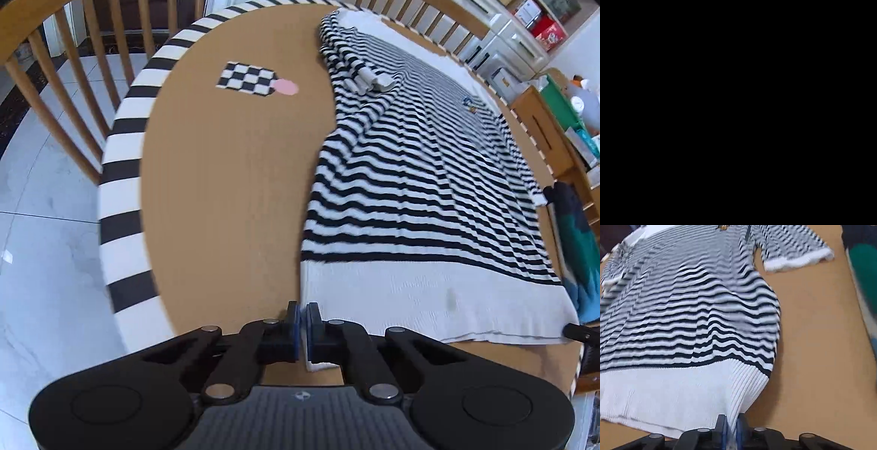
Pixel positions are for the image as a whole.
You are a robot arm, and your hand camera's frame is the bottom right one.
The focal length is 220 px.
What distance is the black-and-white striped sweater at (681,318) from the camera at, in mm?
270 mm
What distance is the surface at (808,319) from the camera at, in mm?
245 mm
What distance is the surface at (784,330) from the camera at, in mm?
244 mm
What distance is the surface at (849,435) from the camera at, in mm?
163 mm
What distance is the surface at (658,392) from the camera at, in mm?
212 mm
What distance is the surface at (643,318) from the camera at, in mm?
303 mm
